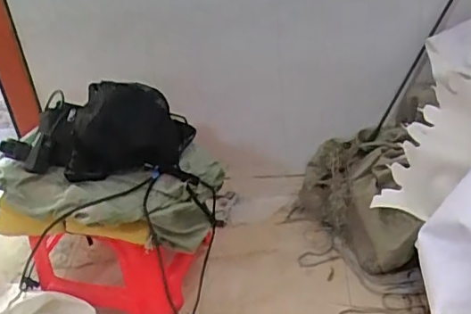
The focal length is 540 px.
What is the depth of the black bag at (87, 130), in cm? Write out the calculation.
Edge pixels: (0, 144), (195, 133)
True span ≈ 33.5 cm
Span in the image = √((195 − 0)² + (144 − 133)²) = 195 px
Depth = focal length × true span / span in the image = 540 × 33.5 / 195 = 92.8 cm
